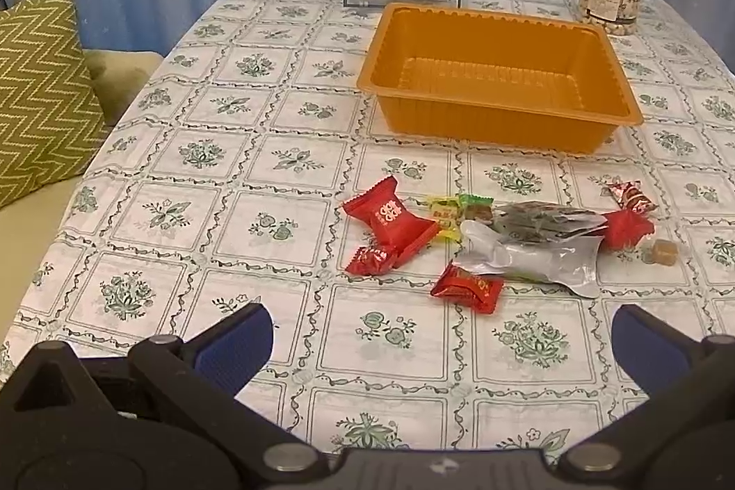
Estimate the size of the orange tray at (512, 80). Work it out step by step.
Actual size ≈ 27.5 cm
Edges: (364, 62), (633, 94)
Size in the image = √((633 − 364)² + (94 − 62)²) = 271 px
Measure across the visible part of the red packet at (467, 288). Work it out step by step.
Actual size ≈ 4.5 cm
Edges: (439, 279), (497, 298)
Size in the image = √((497 − 439)² + (298 − 279)²) = 61 px
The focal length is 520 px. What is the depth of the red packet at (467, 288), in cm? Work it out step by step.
Distance = focal length × actual size ÷ size in the image = 520 × 4.5 ÷ 61 = 38.4 cm
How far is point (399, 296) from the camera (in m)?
0.37
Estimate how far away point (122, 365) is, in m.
0.08
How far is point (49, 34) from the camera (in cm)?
78.7
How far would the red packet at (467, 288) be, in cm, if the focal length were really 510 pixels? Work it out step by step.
Distance = focal length × actual size ÷ size in the image = 510 × 4.5 ÷ 61 = 37.6 cm
